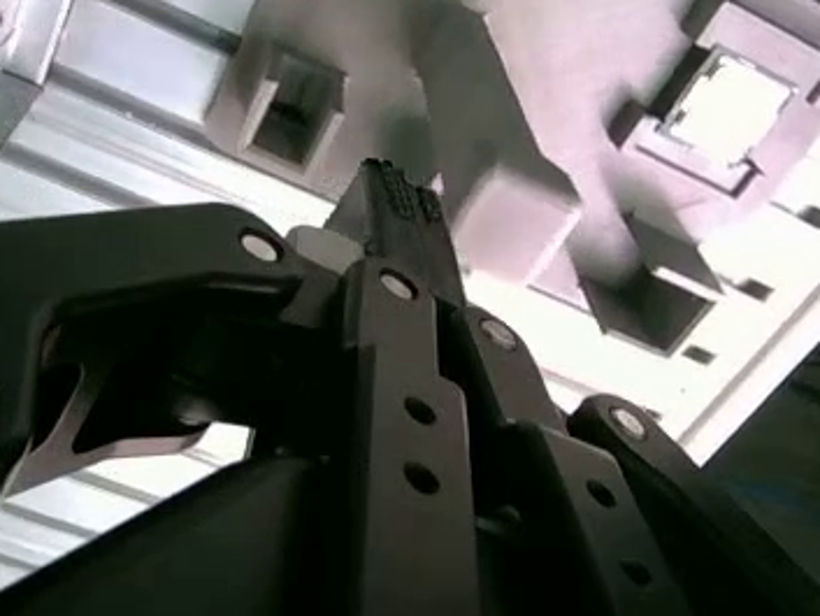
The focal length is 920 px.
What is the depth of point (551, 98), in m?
0.352
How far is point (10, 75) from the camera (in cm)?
34.3
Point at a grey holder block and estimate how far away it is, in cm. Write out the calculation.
Position in the image: (674, 289)
Edge pixels: (620, 336), (686, 241)
Size in the image = sqrt((686 - 620)**2 + (336 - 241)**2) = 116 px
Physical size ~ 4.8 cm
Distance from the camera = focal length * physical size / size in the image = 920 * 4.8 / 116 = 38.1 cm
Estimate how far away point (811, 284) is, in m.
0.404
